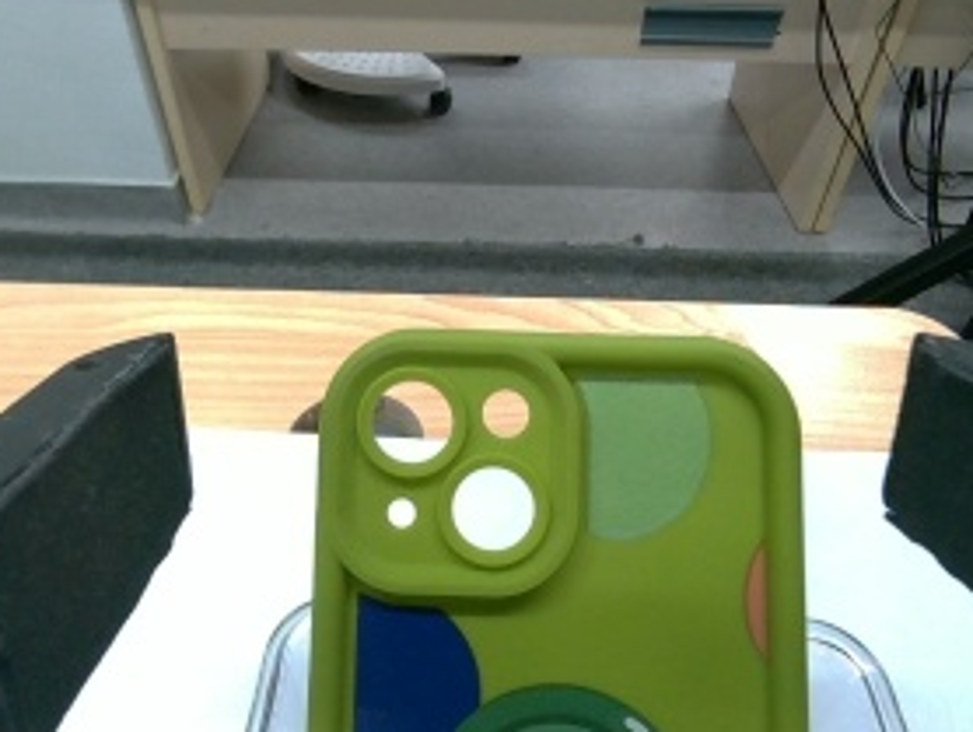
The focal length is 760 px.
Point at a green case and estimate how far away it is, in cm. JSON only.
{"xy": [558, 548], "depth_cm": 12.1}
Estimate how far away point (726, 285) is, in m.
1.347
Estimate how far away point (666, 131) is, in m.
1.776
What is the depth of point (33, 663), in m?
0.065
